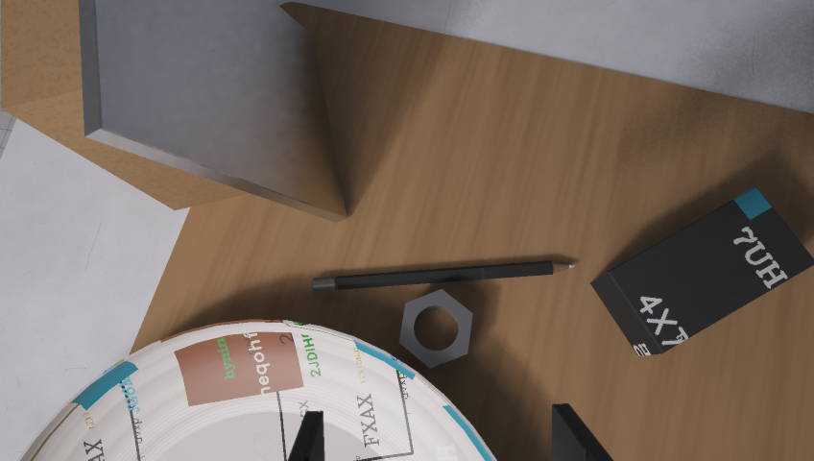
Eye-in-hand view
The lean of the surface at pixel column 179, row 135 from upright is 20°.
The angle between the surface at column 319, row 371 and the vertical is 70°.
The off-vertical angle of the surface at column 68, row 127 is 0°.
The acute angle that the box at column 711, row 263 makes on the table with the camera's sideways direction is 29°.
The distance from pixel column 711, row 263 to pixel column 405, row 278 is 0.14 m.
